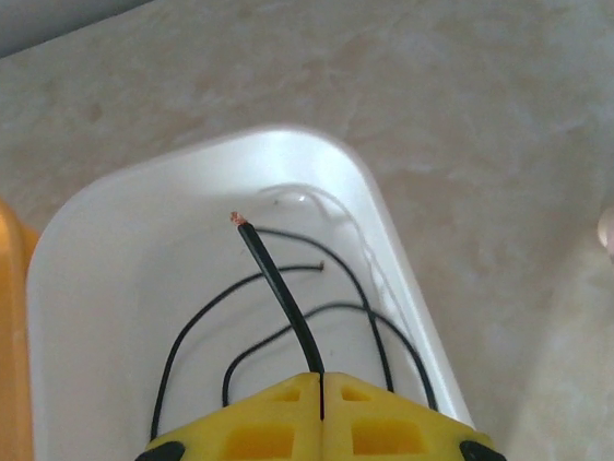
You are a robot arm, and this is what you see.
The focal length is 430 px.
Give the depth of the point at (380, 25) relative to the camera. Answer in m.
0.300 m
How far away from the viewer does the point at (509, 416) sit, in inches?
8.2 in
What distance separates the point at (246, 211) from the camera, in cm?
25.9 cm
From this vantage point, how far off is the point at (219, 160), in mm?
215 mm
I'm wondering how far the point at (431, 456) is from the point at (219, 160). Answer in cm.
18.0 cm
